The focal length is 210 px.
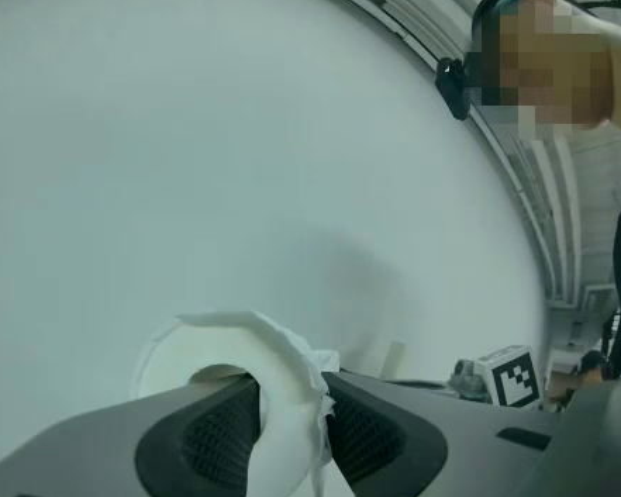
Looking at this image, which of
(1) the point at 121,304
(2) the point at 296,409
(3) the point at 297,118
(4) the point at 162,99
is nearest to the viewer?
(2) the point at 296,409

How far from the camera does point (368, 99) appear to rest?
0.664m

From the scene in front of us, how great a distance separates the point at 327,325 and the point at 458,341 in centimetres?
62.1

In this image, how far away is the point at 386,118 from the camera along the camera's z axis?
2.252 ft

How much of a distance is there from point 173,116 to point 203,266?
32.4 centimetres

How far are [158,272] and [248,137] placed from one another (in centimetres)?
33.1

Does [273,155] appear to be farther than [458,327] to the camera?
No

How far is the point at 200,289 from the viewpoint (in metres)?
0.330

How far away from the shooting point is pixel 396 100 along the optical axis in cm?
75.9

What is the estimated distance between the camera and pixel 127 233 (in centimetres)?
28.5

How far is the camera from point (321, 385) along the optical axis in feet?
0.263

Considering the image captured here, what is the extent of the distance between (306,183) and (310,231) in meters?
0.111

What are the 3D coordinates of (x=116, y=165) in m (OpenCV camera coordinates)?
(-0.346, -0.165, 0.289)

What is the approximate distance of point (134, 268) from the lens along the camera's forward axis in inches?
11.11

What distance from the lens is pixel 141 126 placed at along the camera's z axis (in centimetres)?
32.0

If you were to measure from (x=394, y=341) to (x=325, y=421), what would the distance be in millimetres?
521

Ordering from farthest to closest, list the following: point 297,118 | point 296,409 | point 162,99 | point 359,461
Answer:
point 297,118 > point 162,99 > point 296,409 > point 359,461

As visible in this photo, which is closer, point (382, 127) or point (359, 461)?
point (359, 461)

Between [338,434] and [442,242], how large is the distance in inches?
31.35

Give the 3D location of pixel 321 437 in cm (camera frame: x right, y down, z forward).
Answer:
(0.7, 8.2, 7.2)

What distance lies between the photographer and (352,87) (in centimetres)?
64.1

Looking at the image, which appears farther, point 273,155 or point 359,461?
point 273,155

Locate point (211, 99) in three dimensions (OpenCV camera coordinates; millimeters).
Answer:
(-208, -341, 402)
